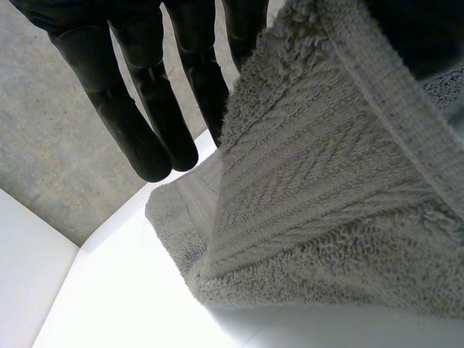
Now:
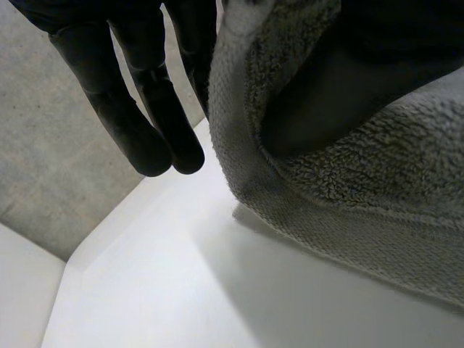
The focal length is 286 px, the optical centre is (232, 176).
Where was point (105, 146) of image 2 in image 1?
[119, 148]
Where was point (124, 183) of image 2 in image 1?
[134, 181]
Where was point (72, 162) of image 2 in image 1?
[90, 161]
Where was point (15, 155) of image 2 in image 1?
[44, 153]
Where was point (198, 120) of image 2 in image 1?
[203, 129]
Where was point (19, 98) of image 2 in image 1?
[49, 105]
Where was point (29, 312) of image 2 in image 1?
[43, 285]
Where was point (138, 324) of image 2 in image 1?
[113, 297]
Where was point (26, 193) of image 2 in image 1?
[51, 186]
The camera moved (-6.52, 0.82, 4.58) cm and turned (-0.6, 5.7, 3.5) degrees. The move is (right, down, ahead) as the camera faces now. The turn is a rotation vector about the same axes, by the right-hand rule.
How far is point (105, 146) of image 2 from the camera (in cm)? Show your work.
Match in image 1: (119, 148)
Lens distortion: small
Corrected for the turn = (119, 148) rotated by (0.6, -5.7, -3.5) degrees = (83, 152)
Shift in x = 83 − 105 = -22 px
Pixels from centre = 83 − 232 = -149 px
Depth = (focal length × move right − pixels from centre × move ahead) / shift = (286 × (-6.52) − (-149) × 4.58) / (-22) = (-1864.72 − (-682.42)) / (-22) = -1182.3 / (-22) = 53.7 cm
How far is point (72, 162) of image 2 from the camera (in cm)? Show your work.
Match in image 1: (90, 161)
Lens distortion: small
Corrected for the turn = (90, 161) rotated by (0.6, -5.7, -3.5) degrees = (52, 167)
Shift in x = 52 − 72 = -20 px
Pixels from centre = 52 − 232 = -180 px
Depth = (focal length × move right − pixels from centre × move ahead) / shift = (286 × (-6.52) − (-180) × 4.58) / (-20) = (-1864.72 − (-824.4)) / (-20) = -1040.32 / (-20) = 52.0 cm
